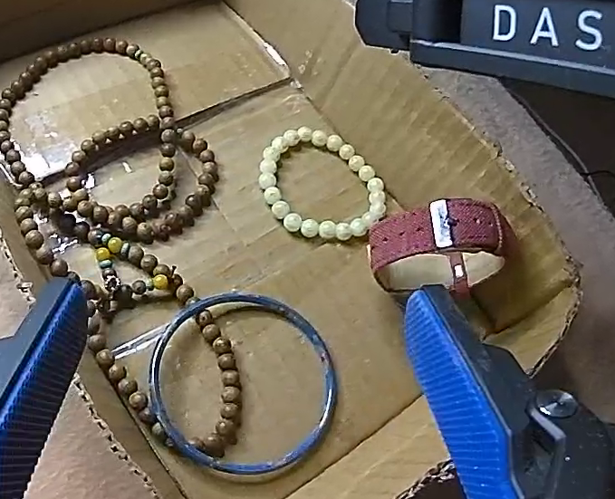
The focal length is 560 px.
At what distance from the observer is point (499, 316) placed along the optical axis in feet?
0.809

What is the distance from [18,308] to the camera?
0.199 metres

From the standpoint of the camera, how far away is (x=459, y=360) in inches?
3.78

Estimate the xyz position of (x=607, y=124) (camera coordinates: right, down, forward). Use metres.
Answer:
(0.559, -0.202, 0.904)

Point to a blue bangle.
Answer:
(245, 467)

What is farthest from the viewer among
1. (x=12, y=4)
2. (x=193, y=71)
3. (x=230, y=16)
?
(x=230, y=16)

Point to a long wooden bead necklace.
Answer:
[2, 119]

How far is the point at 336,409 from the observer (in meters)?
0.214

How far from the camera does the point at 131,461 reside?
0.132 metres

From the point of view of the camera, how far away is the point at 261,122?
267mm

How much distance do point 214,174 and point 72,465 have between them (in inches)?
5.44

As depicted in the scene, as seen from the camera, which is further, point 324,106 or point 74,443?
point 324,106

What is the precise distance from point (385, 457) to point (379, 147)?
14.4 cm

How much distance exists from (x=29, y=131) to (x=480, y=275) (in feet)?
0.683

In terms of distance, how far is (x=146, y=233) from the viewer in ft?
0.722

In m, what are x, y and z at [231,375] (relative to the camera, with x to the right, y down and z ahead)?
(-0.027, 0.047, 0.203)

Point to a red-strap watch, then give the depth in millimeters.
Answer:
(439, 227), 198 millimeters

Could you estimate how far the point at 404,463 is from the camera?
0.171 metres

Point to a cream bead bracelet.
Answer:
(317, 141)

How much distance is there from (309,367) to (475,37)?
155 mm
